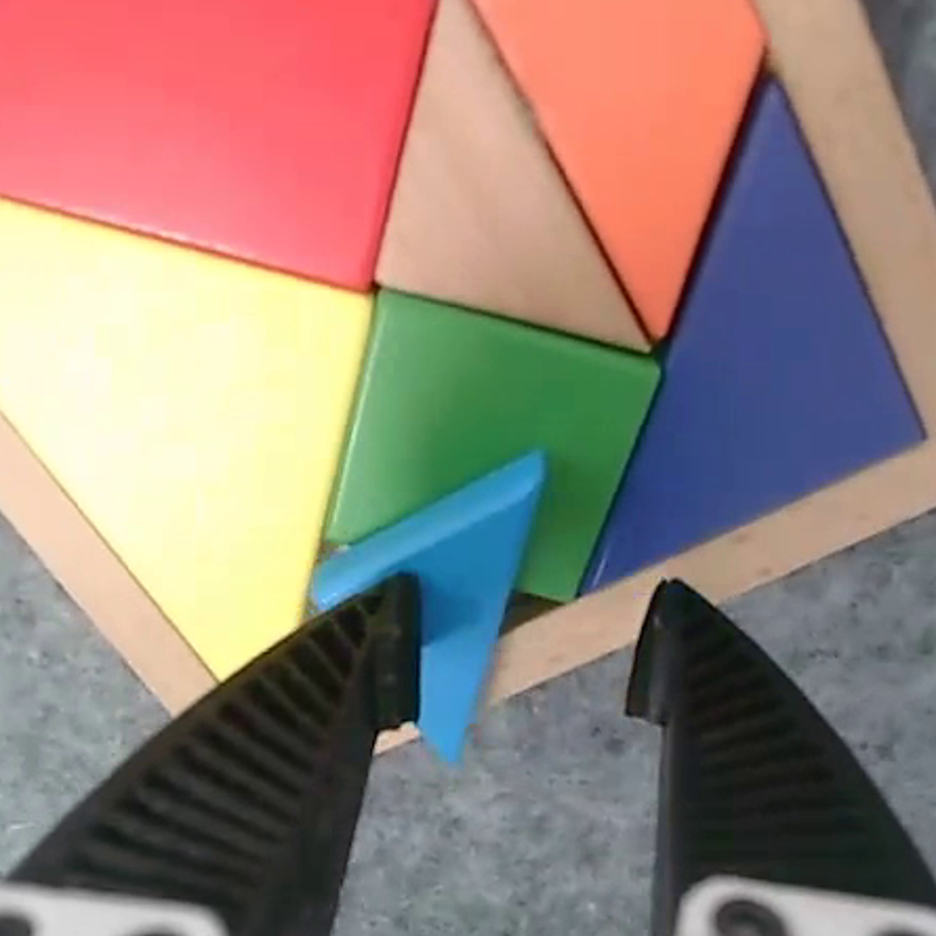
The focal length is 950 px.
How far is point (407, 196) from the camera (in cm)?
11.0
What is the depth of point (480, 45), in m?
0.103
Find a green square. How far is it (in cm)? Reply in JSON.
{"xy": [489, 404], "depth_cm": 11.9}
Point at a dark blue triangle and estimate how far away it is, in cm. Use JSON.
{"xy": [781, 375], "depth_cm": 11.7}
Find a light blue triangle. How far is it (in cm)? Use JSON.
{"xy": [453, 583], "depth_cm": 12.4}
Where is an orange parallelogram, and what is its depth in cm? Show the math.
Pixel: (632, 78)
Opposite edges: (551, 148), (761, 38)
Size in the image = √((761 - 551)² + (148 - 38)²) = 237 px
Actual size ≈ 2.5 cm
Distance = focal length × actual size / size in the image = 950 × 2.5 / 237 = 10.0 cm
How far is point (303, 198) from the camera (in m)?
0.110
